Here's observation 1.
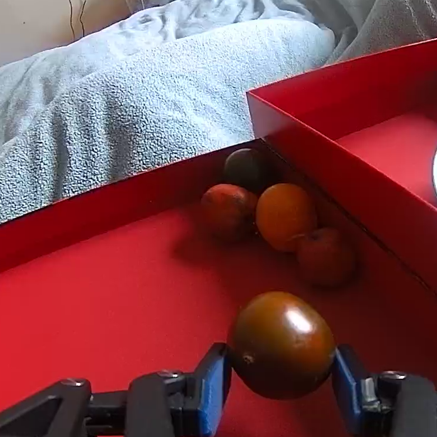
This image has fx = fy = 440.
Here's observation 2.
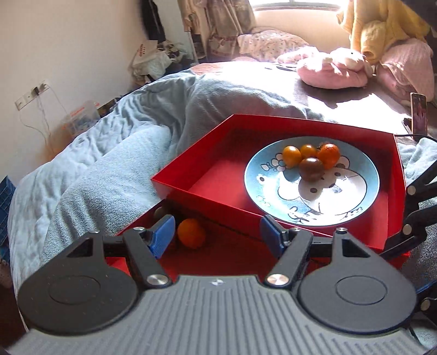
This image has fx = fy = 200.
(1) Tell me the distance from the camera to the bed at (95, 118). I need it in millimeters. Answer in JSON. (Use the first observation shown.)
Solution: {"answer_mm": 329}
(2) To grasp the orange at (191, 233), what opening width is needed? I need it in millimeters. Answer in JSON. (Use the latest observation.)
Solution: {"answer_mm": 33}
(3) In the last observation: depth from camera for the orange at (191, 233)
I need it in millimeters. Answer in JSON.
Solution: {"answer_mm": 236}
